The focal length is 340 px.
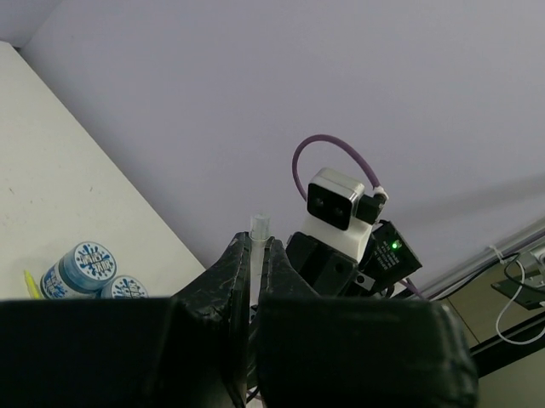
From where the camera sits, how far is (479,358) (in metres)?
3.00

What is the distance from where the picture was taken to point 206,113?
729 millimetres

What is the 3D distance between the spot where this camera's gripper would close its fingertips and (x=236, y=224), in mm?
650

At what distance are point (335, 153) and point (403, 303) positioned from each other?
0.70 m

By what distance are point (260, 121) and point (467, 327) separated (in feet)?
10.23

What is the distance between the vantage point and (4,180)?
48.6 centimetres

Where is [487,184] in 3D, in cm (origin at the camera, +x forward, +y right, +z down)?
(69.3, 45.0, -4.9)

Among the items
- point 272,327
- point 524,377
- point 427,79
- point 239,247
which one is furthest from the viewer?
point 524,377

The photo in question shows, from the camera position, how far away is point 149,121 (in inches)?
29.45

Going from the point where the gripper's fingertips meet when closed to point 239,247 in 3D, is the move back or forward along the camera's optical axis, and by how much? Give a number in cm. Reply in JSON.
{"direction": "back", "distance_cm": 2.4}

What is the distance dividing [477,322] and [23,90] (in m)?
3.48

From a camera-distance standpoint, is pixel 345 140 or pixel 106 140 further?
pixel 106 140

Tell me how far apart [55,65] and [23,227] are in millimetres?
461

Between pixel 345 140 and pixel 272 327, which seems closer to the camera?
pixel 272 327

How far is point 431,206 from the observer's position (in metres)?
0.72

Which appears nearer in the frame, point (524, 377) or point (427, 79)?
point (427, 79)

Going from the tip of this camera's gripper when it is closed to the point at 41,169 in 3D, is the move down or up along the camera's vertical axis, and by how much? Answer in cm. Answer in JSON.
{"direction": "up", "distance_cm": 8.0}

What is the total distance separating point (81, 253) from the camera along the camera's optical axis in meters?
0.43

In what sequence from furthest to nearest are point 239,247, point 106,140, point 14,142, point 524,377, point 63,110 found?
point 524,377
point 106,140
point 63,110
point 14,142
point 239,247

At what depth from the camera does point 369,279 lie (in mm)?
269

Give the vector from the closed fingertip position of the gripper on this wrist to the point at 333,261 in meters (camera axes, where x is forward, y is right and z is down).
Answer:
(0.114, 0.054, 0.026)

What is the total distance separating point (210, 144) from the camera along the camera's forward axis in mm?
747

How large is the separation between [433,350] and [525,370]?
3985 mm

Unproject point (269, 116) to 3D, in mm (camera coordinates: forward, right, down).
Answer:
(715, -6, -195)

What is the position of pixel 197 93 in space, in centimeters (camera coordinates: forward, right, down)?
(72.0, -16.3, -24.5)

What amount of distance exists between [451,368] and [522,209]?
84.3 centimetres

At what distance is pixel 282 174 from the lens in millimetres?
747
